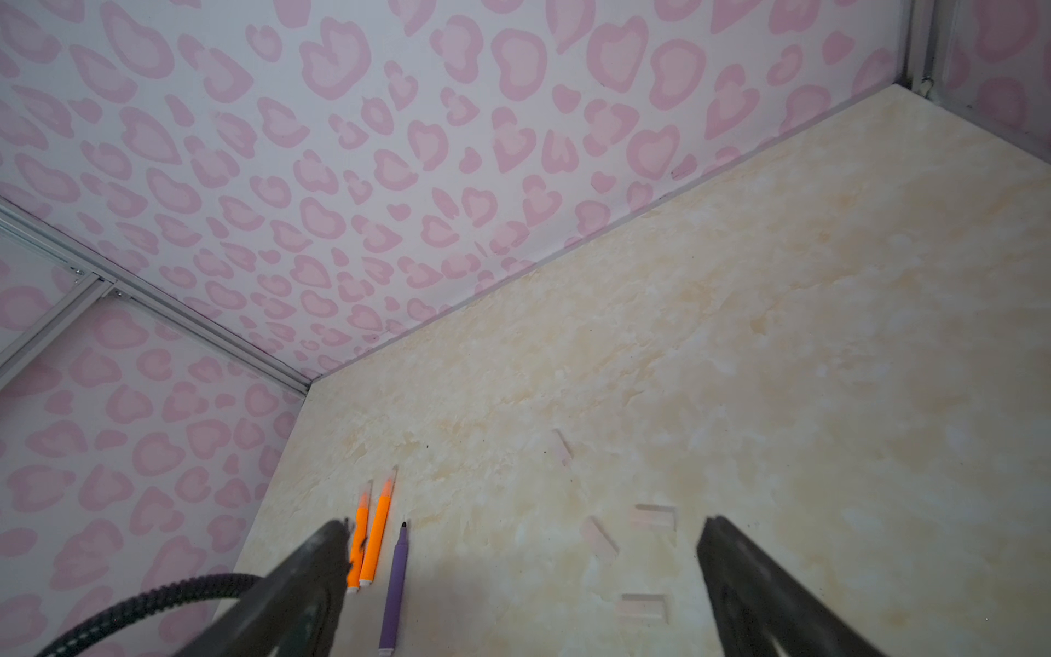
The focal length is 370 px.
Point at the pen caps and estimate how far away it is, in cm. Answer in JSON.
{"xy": [654, 516], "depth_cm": 32.0}
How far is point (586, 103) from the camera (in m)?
0.487
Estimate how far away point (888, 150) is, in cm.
39.0
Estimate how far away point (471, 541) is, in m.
0.409
